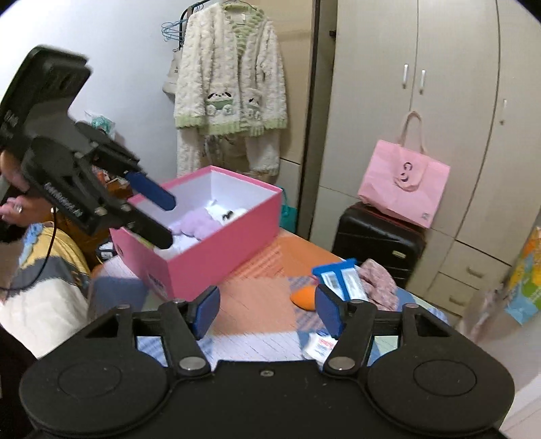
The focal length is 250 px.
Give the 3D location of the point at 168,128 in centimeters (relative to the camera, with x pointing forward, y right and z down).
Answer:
(144.1, -63.0, -68.7)

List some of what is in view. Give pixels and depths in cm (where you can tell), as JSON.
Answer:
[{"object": "pink bag", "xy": [404, 182], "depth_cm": 81.1}, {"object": "fleece robe", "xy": [230, 84], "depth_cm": 91.4}, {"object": "white panda plush", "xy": [225, 213]}, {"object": "pink box", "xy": [216, 250], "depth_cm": 37.5}, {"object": "white tissue pack", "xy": [320, 346], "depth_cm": 30.2}, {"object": "orange soft toy", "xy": [303, 298], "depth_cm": 37.2}]

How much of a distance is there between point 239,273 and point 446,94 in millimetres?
946

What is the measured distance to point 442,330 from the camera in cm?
6.4

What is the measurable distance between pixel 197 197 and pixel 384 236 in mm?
655

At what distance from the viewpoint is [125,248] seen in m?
0.374

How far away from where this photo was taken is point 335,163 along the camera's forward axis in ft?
3.508

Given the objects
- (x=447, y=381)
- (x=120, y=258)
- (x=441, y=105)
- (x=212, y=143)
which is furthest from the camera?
(x=212, y=143)

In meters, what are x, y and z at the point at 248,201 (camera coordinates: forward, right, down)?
(0.547, -0.039, -0.073)

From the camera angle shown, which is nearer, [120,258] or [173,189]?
[120,258]

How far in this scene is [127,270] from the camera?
16.51 inches

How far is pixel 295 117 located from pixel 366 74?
0.468m

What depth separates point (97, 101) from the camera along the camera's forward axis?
102.0cm

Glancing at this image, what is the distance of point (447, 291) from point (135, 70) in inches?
80.30

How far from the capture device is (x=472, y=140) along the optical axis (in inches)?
25.70

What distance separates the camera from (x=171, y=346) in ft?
0.208

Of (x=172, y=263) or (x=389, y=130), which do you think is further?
(x=389, y=130)

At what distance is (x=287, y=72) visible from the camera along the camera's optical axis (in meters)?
1.088
